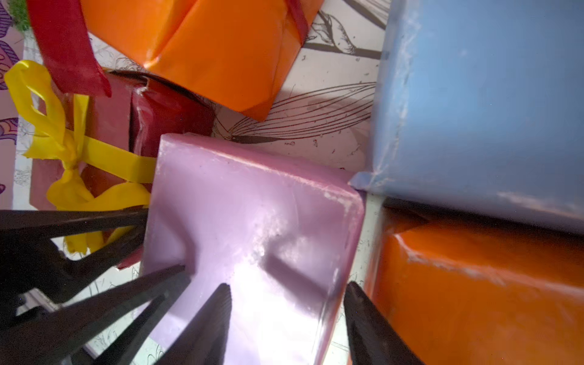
From the viewpoint of this photo, point (480, 23) is 73 millimetres away.
When the dark red box seen at (107, 126) and the plain orange box seen at (474, 284) are compared by camera distance, the farther is the dark red box.
As the crow flies, the dark red box seen at (107, 126) to the tied yellow bow seen at (67, 170) is 44 millimetres.
